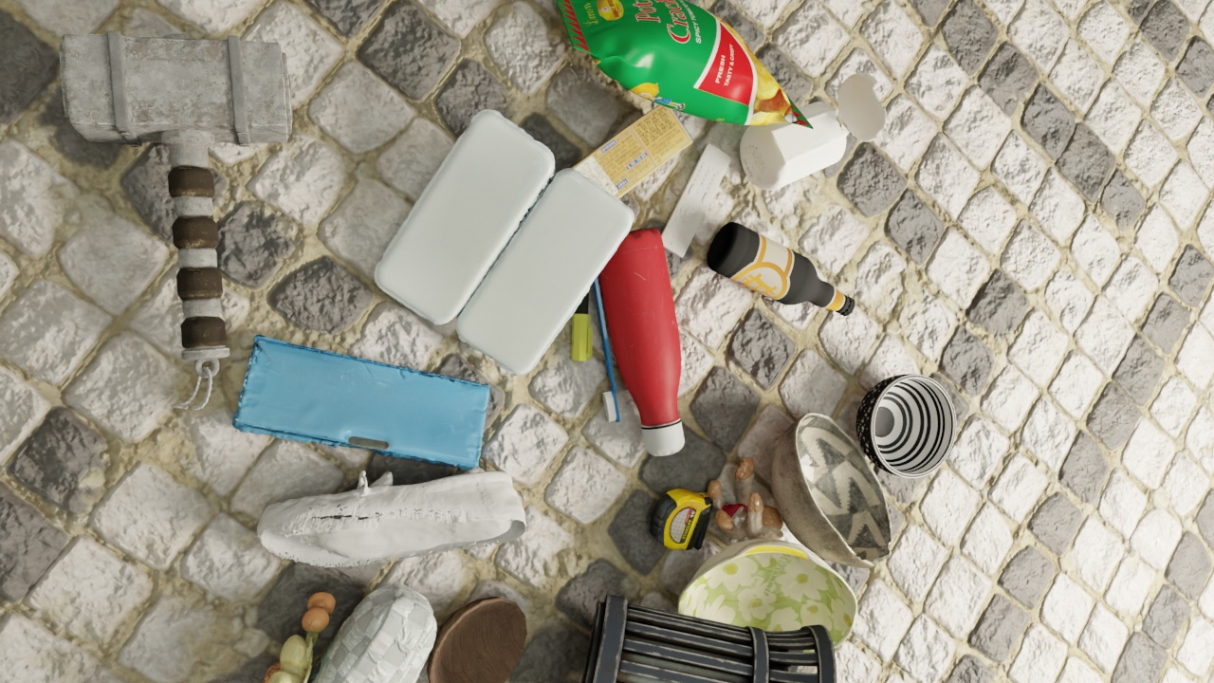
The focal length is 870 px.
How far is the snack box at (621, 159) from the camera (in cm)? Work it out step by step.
Edge pixels: (589, 180), (678, 118)
Real span parallel to the image plane ≈ 11.3 cm
Span in pixels = sqrt((678 - 589)^2 + (180 - 118)^2) = 108 px
Distance = focal length * real span / span in pixels = 870 * 11.3 / 108 = 91.0 cm
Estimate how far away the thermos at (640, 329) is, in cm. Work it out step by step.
Edge pixels: (629, 233), (667, 456)
Real span parallel to the image plane ≈ 24.0 cm
Span in pixels = sqrt((667 - 629)^2 + (456 - 233)^2) = 226 px
Distance = focal length * real span / span in pixels = 870 * 24.0 / 226 = 92.4 cm
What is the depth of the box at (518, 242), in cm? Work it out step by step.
Edge pixels: (545, 145), (428, 321)
Real span parallel to the image plane ≈ 20.6 cm
Span in pixels = sqrt((545 - 428)^2 + (321 - 145)^2) = 211 px
Distance = focal length * real span / span in pixels = 870 * 20.6 / 211 = 84.9 cm
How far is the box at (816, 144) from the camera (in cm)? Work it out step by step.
Edge pixels: (743, 169), (880, 101)
Real span parallel to the image plane ≈ 16.6 cm
Span in pixels = sqrt((880 - 743)^2 + (169 - 101)^2) = 153 px
Distance = focal length * real span / span in pixels = 870 * 16.6 / 153 = 94.4 cm
